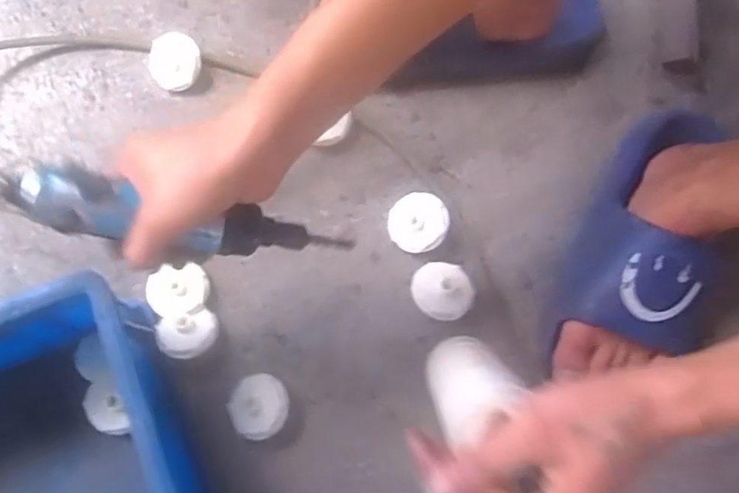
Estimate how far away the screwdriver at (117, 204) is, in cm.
39.7
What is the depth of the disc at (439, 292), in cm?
54.7
